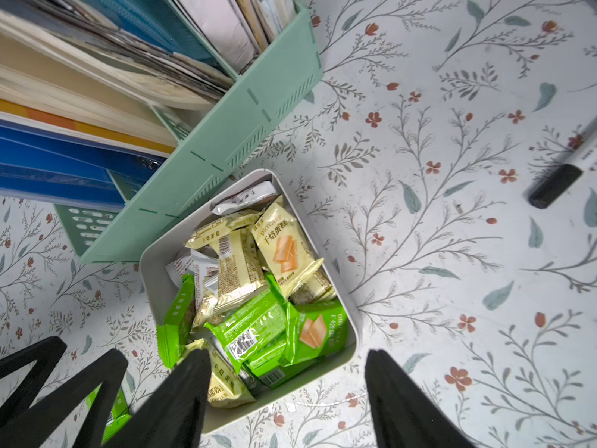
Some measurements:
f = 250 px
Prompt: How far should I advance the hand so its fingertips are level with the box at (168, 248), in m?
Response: 0.188 m.

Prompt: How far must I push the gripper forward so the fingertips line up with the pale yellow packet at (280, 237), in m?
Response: 0.149 m.

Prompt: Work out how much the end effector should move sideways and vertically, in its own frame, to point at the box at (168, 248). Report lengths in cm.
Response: Left 14.7 cm, down 7.3 cm.

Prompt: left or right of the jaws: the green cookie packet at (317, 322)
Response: Right.

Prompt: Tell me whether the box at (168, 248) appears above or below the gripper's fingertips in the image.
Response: Above.

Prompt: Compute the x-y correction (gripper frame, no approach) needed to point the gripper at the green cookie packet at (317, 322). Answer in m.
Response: Right 0.023 m, down 0.093 m.

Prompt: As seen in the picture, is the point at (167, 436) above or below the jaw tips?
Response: Below.

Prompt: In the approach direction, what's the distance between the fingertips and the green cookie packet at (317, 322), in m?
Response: 0.103 m.

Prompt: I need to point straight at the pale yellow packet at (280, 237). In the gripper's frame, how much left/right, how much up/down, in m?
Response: Left 0.012 m, down 0.036 m.

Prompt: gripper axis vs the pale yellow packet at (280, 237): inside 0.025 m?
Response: Nope.

